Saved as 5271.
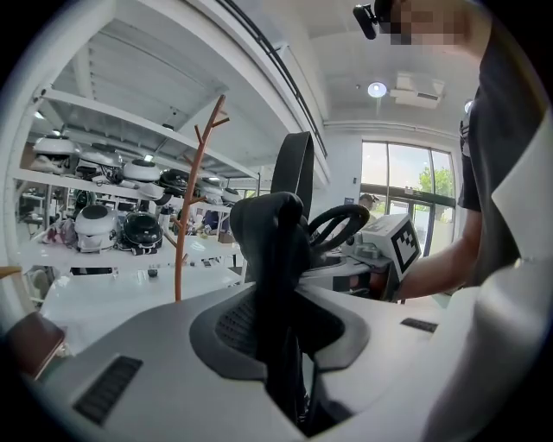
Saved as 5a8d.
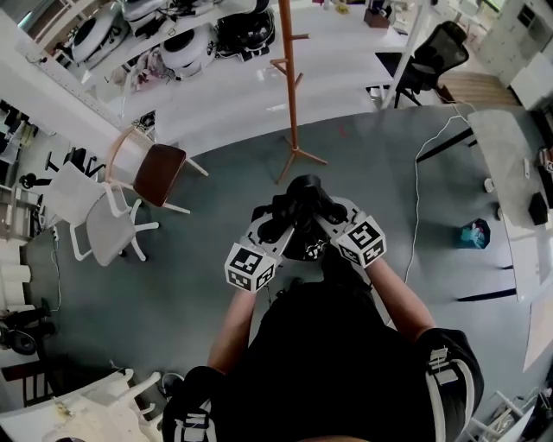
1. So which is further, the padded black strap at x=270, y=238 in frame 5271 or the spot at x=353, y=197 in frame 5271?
The spot at x=353, y=197 in frame 5271.
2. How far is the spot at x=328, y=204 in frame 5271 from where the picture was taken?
4.60 m.
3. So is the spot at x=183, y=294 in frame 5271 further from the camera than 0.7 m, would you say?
Yes.
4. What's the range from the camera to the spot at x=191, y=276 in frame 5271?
1.27 m.
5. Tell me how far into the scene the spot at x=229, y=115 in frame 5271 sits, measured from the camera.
1.78 m.
